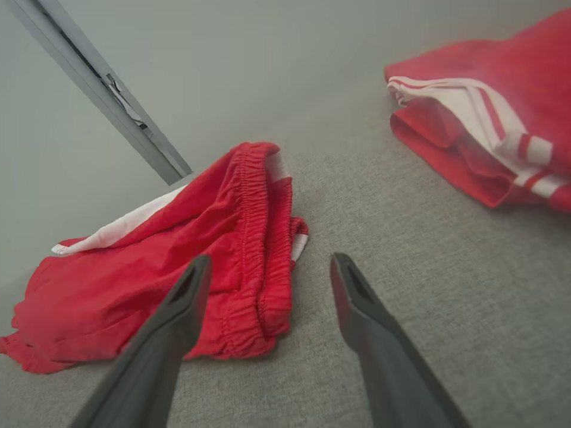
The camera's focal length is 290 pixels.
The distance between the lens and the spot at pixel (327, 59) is 0.592 m.
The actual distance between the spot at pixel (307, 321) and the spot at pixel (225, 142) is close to 0.582 m.
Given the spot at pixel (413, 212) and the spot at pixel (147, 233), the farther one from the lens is the spot at pixel (147, 233).
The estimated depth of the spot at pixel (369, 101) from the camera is 0.295 m.
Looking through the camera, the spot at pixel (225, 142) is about 0.665 m away.
